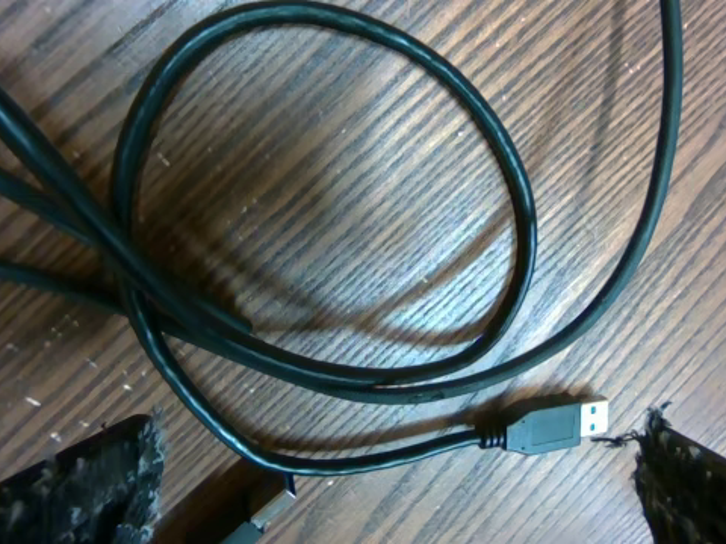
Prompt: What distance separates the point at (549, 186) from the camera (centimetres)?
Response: about 13.4 cm

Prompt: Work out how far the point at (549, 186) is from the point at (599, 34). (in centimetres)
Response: about 4.1 cm

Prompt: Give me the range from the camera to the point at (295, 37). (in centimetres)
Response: about 10.8 cm

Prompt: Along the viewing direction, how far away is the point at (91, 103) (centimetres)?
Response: about 10.4 cm

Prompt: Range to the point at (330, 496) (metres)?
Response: about 0.153 m

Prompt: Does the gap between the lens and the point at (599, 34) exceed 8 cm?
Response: yes

